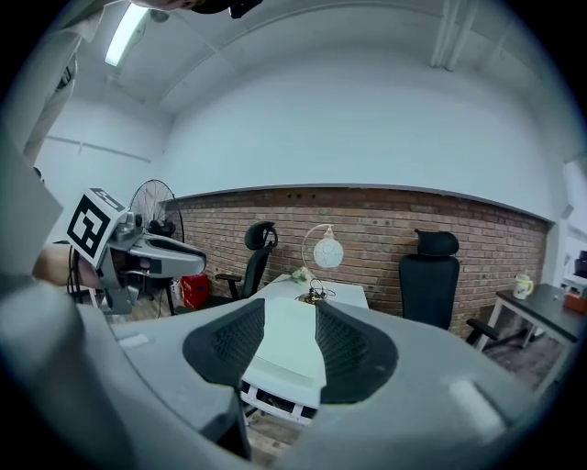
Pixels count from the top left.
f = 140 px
line length the surface at column 374, row 177 to the surface at column 326, row 315 (mm) = 898
line length the surface at column 209, row 254 to the surface at column 195, row 151 (mm) = 1244
line length the surface at column 326, row 110 to the surface at column 368, row 128 (mm) = 340
camera-nearest of the surface at column 249, row 143 and the surface at column 368, row 128 = surface at column 368, row 128
depth reading for the surface at column 209, row 254 (mm) = 1425
the surface at column 374, row 177/the surface at column 326, row 315 farther from lens = surface at column 374, row 177
the surface at column 326, row 110 distance from viewpoint (mm) = 811
